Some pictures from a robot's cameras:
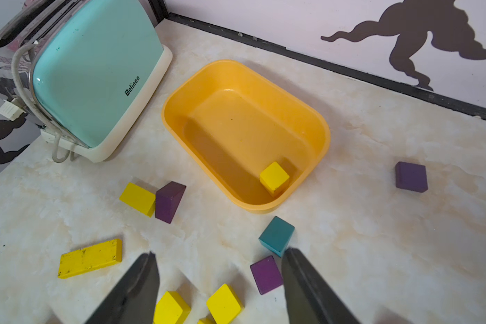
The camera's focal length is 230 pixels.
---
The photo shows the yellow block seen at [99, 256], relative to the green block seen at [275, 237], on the left.
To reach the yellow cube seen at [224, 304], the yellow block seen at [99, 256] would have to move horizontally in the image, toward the right.
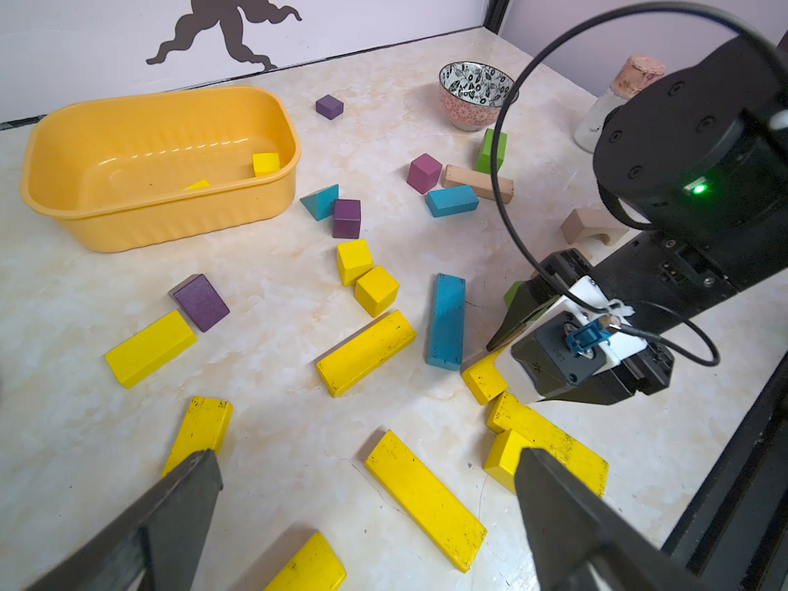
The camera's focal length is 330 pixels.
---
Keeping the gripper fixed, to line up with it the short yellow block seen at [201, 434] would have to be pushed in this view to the right.
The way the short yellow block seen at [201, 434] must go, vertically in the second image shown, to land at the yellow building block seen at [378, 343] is up.
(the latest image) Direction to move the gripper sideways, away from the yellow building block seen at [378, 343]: left.
